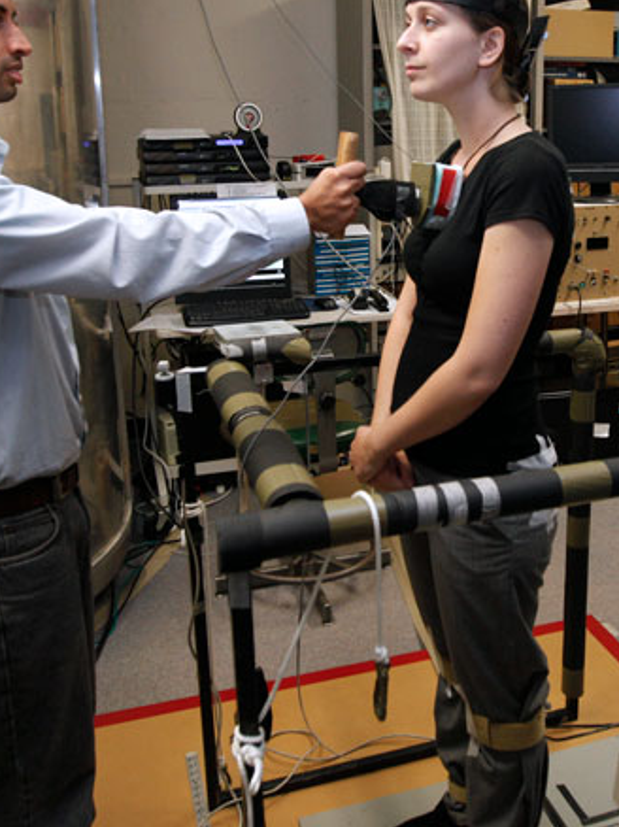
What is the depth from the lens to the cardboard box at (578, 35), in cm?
452.0
